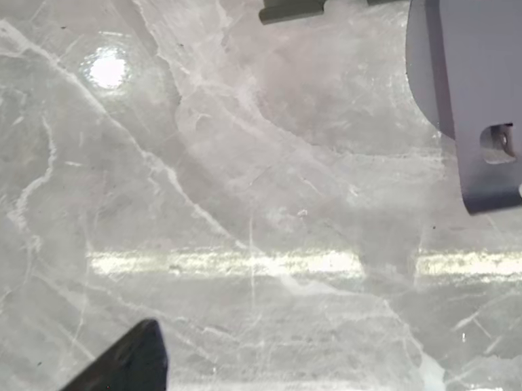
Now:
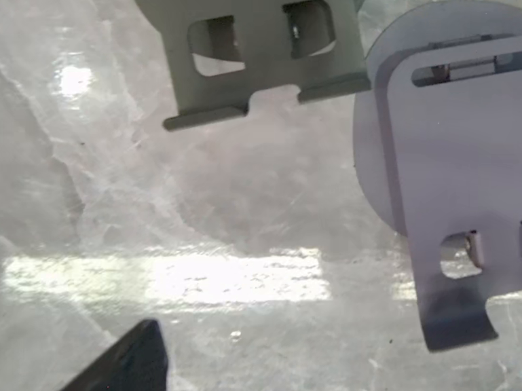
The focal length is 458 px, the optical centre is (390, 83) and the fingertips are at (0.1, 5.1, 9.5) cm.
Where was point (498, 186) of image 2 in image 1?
out of view
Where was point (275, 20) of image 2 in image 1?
out of view
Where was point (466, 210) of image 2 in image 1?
[504, 105]
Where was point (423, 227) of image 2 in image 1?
[466, 120]
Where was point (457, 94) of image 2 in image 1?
[498, 5]
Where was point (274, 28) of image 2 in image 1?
out of view
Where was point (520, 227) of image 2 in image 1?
out of view
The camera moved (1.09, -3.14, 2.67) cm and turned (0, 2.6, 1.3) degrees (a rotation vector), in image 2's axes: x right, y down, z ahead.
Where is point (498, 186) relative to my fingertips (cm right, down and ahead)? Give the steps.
In image 1: out of view, so can't triangulate
Depth ≈ 15.0 cm
Right of the camera ≈ 3.5 cm
Down from the camera ≈ 3.1 cm
From the fingertips = (right, down, depth) − fingertips = (3.5, 3.1, 15.0) − (0.1, 5.1, 9.5) = (3.4, -2.0, 5.5) cm
Between the fingers? no
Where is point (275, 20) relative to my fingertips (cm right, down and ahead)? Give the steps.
In image 1: out of view, so can't triangulate
Depth ≈ 14.2 cm
Right of the camera ≈ -3.6 cm
Down from the camera ≈ -1.8 cm
From the fingertips = (right, down, depth) − fingertips = (-3.6, -1.8, 14.2) − (0.1, 5.1, 9.5) = (-3.7, -6.9, 4.7) cm
Between the fingers? no
